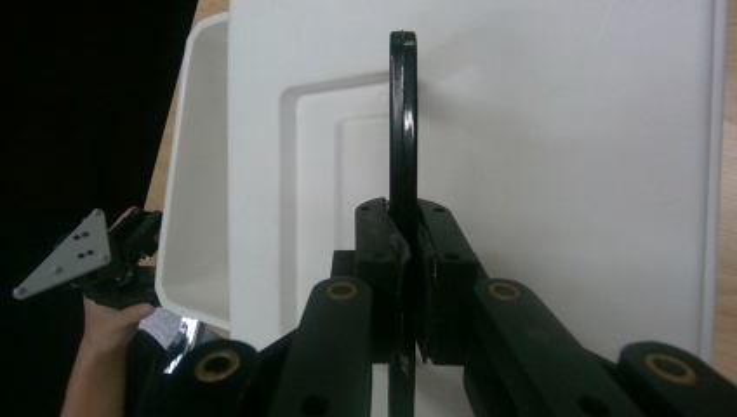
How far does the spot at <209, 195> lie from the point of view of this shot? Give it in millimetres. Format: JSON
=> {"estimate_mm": 350}
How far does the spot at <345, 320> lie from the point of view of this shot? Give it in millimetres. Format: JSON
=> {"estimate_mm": 64}
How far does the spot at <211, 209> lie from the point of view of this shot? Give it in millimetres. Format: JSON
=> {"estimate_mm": 352}
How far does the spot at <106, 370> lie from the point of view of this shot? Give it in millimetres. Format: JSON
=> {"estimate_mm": 430}
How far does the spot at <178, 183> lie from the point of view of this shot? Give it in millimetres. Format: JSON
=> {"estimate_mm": 324}
